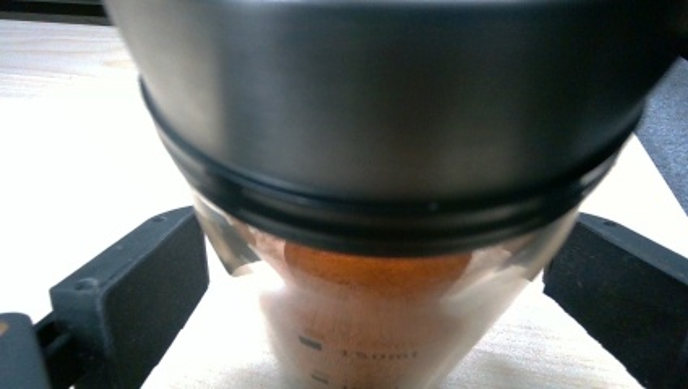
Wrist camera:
true distance the point at (18, 261) to the point at (93, 38) = 22.5 centimetres
the point at (18, 261) range from camera = 16.1 centimetres
the point at (39, 119) z-depth = 22.8 centimetres
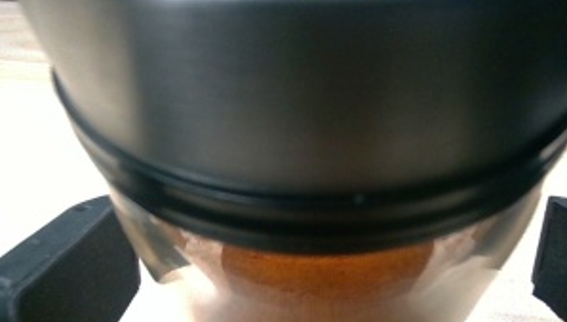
true distance the point at (514, 317) to the point at (16, 134) = 24.9 centimetres
the point at (63, 195) range from camera = 19.4 centimetres
the point at (4, 128) z-depth = 22.6 centimetres
